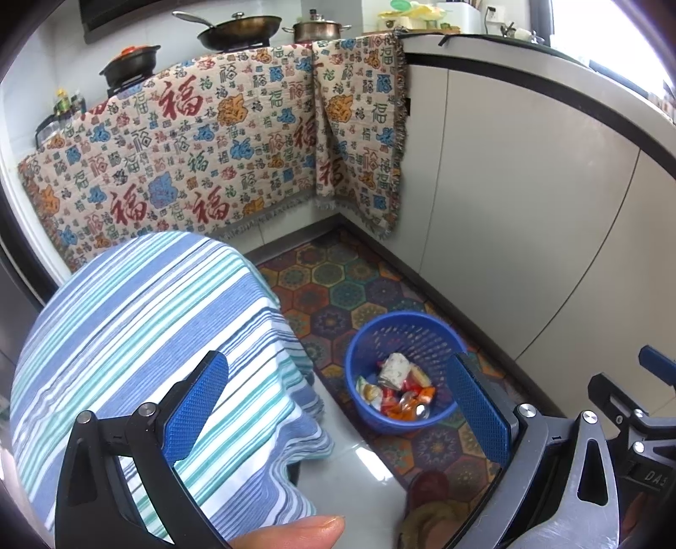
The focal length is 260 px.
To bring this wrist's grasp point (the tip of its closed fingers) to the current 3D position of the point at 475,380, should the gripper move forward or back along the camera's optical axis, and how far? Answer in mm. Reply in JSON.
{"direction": "back", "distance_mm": 54}

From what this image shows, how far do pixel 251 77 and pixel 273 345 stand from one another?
715mm

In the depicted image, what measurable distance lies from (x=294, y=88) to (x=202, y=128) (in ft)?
1.03

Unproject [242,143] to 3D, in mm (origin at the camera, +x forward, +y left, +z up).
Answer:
(670, 278, 398)

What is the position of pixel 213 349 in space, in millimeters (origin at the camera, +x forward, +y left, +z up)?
(277, 146, -89)

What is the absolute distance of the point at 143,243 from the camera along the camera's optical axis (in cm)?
44.4

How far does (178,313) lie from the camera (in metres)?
0.32

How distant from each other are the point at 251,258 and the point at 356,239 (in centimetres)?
46.9

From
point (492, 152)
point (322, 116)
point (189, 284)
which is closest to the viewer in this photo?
point (189, 284)

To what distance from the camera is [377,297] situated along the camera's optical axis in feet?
3.03

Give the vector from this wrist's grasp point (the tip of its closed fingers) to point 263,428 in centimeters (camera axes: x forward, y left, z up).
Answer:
(8.6, 7.1, -11.7)

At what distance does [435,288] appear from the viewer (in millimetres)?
834

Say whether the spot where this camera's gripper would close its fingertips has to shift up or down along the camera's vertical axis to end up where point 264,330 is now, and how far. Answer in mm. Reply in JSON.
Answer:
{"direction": "down", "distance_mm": 31}

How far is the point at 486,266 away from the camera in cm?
61.5

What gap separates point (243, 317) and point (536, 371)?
81.9cm

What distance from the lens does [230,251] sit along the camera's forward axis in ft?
1.33

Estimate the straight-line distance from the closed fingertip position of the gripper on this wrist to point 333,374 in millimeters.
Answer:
649

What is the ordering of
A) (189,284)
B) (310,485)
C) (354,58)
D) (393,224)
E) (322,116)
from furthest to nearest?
(393,224) > (322,116) > (354,58) > (310,485) > (189,284)

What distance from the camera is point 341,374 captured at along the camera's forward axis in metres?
0.72

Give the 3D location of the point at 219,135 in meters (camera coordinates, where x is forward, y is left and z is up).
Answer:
(0.608, 0.329, 0.401)

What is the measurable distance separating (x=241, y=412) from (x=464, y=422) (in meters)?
0.65

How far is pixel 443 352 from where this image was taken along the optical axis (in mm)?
598

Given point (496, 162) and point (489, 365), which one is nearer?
point (496, 162)

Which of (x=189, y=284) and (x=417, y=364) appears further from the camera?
(x=417, y=364)

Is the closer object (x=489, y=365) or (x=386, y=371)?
(x=386, y=371)

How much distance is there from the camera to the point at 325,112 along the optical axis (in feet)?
2.31

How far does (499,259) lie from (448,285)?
0.22 m
